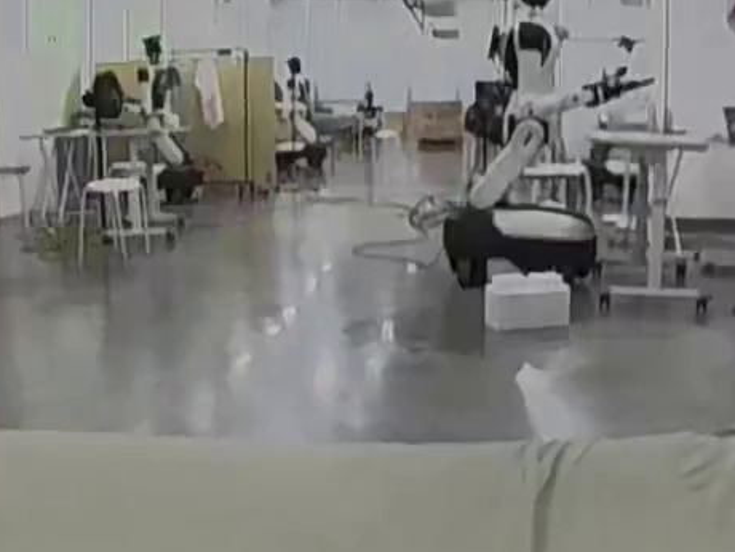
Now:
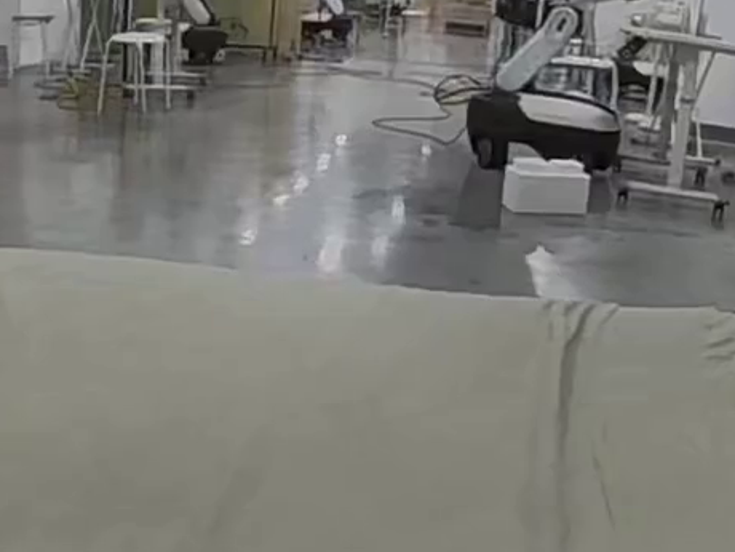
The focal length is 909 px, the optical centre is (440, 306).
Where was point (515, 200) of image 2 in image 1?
[497, 319]
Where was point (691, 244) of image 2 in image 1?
[676, 344]
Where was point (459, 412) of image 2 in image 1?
out of view
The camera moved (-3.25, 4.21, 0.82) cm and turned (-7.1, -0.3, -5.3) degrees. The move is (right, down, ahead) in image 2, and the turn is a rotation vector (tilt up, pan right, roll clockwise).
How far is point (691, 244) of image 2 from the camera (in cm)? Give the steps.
Match in image 1: (676, 344)
Lens distortion: small
With the camera's turn undone = (676, 344) rotated by (7.1, 0.3, 5.3) degrees = (682, 253)
Disparity in x = 682 - 691 = -9 px, too small to triangulate
Depth by eye: about 331.8 cm
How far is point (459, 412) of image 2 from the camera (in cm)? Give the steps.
Match in image 1: out of view, so can't triangulate
Depth by eye: about 73.1 cm
